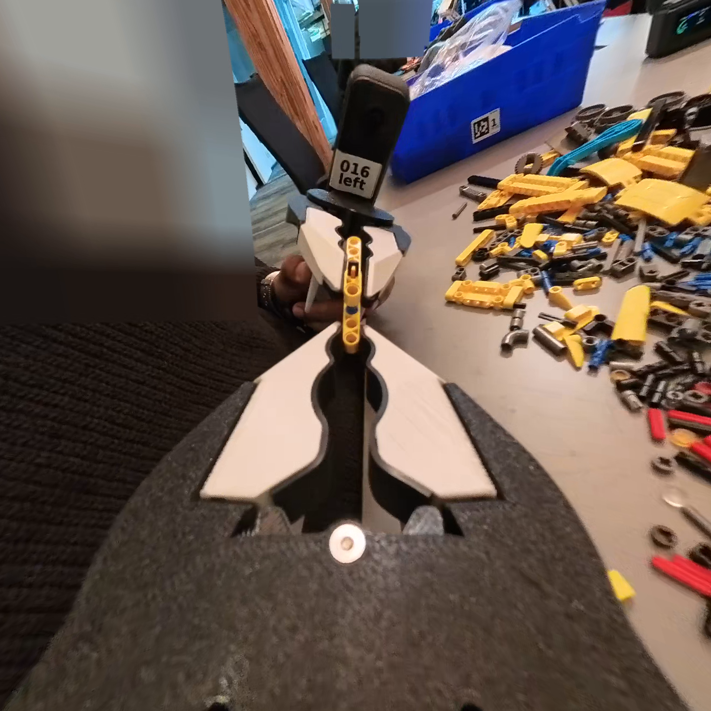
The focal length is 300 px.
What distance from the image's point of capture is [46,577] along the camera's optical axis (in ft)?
0.342

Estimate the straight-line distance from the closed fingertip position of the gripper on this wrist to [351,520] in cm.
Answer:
11.1

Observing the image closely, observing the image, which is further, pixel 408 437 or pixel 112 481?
pixel 112 481

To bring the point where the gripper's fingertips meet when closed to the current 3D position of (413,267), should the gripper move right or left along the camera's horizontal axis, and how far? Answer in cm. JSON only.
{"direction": "right", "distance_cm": 6.3}

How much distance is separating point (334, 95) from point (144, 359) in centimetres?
251.5

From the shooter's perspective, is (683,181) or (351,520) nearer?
(351,520)

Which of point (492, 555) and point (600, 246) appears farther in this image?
point (600, 246)

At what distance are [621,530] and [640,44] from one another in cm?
80.6

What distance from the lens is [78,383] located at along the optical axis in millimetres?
132

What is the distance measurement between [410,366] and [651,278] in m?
0.206

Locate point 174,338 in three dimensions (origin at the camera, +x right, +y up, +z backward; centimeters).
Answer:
(-10.6, 1.0, -17.5)

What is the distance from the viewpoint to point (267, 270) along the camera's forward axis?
0.310 metres

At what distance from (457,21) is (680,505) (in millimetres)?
1457

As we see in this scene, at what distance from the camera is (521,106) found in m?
0.425

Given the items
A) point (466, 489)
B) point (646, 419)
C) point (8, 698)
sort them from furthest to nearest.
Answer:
point (646, 419), point (8, 698), point (466, 489)

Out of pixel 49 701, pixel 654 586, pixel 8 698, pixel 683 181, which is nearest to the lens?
pixel 49 701

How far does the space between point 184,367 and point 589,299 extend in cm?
27.1

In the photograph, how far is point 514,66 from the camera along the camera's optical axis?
1.278 feet

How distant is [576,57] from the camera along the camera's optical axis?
1.278 ft

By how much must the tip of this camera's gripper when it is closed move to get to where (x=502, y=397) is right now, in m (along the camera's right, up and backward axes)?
(0.092, -0.041, -0.034)

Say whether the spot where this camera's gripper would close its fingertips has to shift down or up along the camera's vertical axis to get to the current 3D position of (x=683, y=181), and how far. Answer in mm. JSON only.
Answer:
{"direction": "up", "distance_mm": 115}

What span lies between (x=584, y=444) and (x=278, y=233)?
324.8 centimetres

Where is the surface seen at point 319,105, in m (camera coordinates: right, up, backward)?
(-0.503, 3.445, -4.114)

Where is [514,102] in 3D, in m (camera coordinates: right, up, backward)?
(0.223, 0.357, -0.420)

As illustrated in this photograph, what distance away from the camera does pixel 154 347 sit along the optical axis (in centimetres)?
16.4

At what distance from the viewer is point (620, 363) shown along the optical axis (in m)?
0.167

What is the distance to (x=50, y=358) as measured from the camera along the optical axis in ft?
0.419
